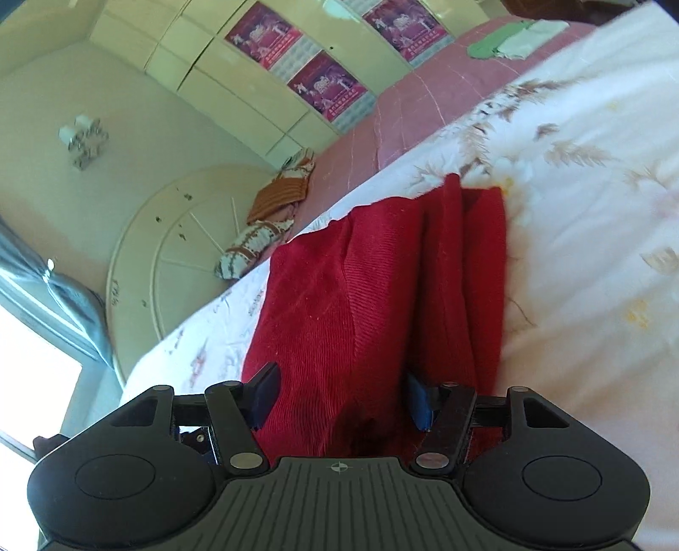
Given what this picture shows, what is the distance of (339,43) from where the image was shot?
1.58 meters

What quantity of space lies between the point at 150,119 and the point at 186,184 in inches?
24.61

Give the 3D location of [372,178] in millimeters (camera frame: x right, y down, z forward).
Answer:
(33, -121, 315)

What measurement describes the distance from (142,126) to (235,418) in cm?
213.4

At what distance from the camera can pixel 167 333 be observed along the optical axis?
3.782 ft

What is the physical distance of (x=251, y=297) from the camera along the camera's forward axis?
0.41m

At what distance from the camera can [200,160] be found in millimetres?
1748

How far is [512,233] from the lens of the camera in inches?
6.27

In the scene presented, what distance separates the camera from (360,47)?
1601 millimetres

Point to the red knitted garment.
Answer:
[360,296]

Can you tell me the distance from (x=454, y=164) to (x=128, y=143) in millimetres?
1897

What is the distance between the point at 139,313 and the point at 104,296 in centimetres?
17.7

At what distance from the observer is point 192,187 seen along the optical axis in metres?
1.57

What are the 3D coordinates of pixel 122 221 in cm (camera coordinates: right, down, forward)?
(-102.7, -34.1, 120.9)

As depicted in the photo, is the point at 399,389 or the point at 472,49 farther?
the point at 472,49

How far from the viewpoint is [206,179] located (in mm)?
1683

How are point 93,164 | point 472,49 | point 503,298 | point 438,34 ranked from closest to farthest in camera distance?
point 503,298
point 472,49
point 93,164
point 438,34

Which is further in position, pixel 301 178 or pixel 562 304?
pixel 301 178
